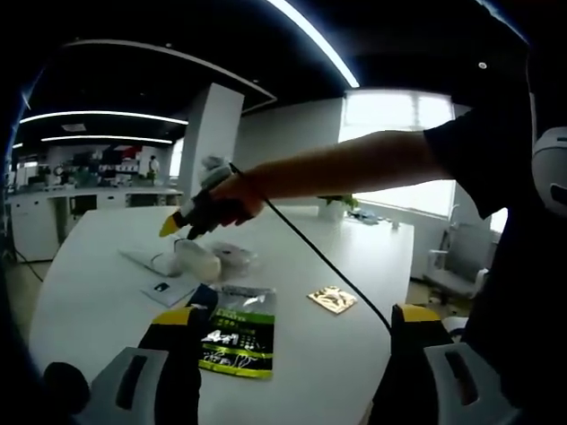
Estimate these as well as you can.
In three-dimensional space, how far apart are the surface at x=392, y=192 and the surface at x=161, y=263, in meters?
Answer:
Approximately 2.51m.
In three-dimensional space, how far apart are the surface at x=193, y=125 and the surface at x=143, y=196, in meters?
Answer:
Approximately 1.40m.
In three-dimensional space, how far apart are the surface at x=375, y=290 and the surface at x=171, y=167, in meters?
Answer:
Approximately 5.91m.
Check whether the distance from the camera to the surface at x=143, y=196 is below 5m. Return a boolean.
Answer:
True
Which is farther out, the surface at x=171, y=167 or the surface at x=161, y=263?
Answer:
The surface at x=171, y=167.
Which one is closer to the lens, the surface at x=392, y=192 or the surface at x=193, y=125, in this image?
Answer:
The surface at x=392, y=192.
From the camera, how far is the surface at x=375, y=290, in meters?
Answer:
Approximately 0.31m.
